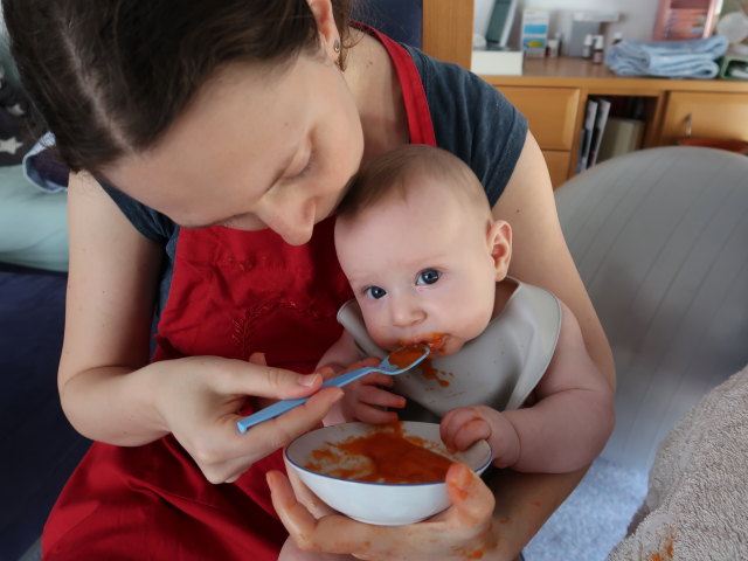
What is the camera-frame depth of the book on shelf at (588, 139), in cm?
263.9
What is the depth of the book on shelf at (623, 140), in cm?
265.2
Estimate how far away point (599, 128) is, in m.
2.625
